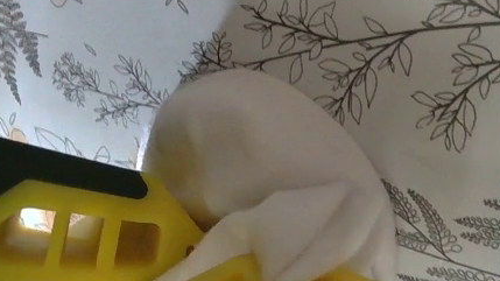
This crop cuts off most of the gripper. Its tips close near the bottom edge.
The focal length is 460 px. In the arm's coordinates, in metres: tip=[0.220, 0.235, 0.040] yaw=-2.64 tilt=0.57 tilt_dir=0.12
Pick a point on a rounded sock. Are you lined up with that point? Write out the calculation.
Rounded sock: at (252, 139)
Spot straight below the gripper: (329, 216)
Gap right in the image ≈ -0.013 m
Gap up in the image ≈ 0.024 m
Image right, in the arm's axes = (cos(yaw), sin(yaw)) = (cos(-2.64), sin(-2.64)) = (-0.877, -0.481)
Image up, in the arm's axes = (-sin(yaw), cos(yaw)) = (0.481, -0.877)
Move = gap right × image right + gap up × image up = -0.013 × (-0.877, -0.481) + 0.024 × (0.481, -0.877) = (0.023, -0.015) m
Target = tip + move = (0.220, 0.235) + (0.023, -0.015) = (0.243, 0.220) m
Length of the move = √(0.023² + (-0.015)²) = 0.027 m
Lined up (within 0.02 m)? 0.027 ≥ 0.02, so no
